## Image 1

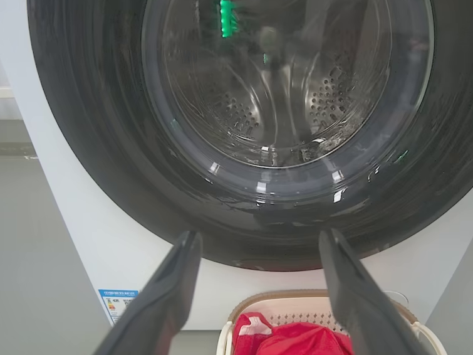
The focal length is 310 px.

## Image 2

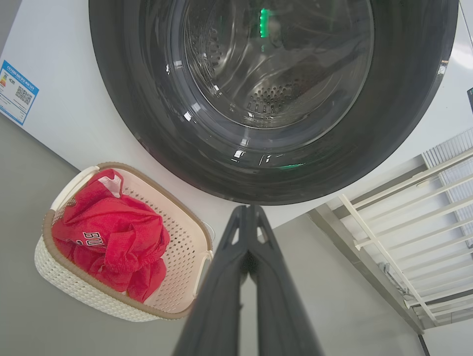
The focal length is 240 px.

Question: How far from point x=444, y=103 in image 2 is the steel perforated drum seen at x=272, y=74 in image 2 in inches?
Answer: A straight line from the steel perforated drum seen at x=272, y=74 in image 2 to point x=444, y=103 in image 2 would be 11.1 in long.

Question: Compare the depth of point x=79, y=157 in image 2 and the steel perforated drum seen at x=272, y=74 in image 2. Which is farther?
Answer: In terms of distance to the camera, between point x=79, y=157 in image 2 and the steel perforated drum seen at x=272, y=74 in image 2 the larger belongs to point x=79, y=157 in image 2.

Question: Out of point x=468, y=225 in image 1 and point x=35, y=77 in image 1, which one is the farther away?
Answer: Of point x=468, y=225 in image 1 and point x=35, y=77 in image 1, the one with the larger depth is point x=468, y=225 in image 1.

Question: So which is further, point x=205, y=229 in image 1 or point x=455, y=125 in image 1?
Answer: As for point x=205, y=229 in image 1 and point x=455, y=125 in image 1, the farther away is point x=205, y=229 in image 1.

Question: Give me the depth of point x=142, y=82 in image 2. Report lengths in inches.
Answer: Measured from the camera, point x=142, y=82 in image 2 is 14.1 in away.

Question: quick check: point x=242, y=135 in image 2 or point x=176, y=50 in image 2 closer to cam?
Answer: Measured from the camera, the closer of point x=242, y=135 in image 2 and point x=176, y=50 in image 2 is point x=176, y=50 in image 2.

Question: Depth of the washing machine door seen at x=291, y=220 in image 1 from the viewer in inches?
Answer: From the lens, the washing machine door seen at x=291, y=220 in image 1 is about 14.9 in away.

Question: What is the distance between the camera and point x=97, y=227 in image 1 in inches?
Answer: From where the picture was taken, point x=97, y=227 in image 1 is about 17.1 in away.

